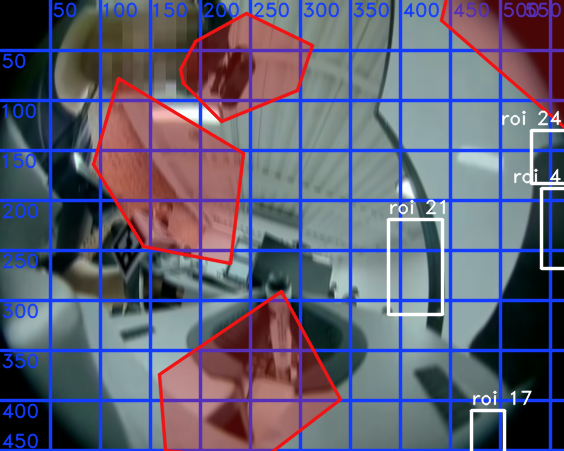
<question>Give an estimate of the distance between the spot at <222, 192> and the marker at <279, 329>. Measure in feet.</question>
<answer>about 11.6 ft</answer>
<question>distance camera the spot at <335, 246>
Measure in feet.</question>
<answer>about 12.9 ft</answer>
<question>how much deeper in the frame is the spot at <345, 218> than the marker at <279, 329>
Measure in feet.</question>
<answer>about 8.9 ft</answer>
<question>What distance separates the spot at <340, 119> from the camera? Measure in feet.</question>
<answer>about 3.9 ft</answer>
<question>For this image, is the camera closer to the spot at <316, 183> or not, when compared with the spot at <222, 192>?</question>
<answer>yes</answer>
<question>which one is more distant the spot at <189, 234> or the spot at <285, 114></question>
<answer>the spot at <189, 234></answer>
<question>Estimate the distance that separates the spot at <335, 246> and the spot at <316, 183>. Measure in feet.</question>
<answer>about 8.1 ft</answer>
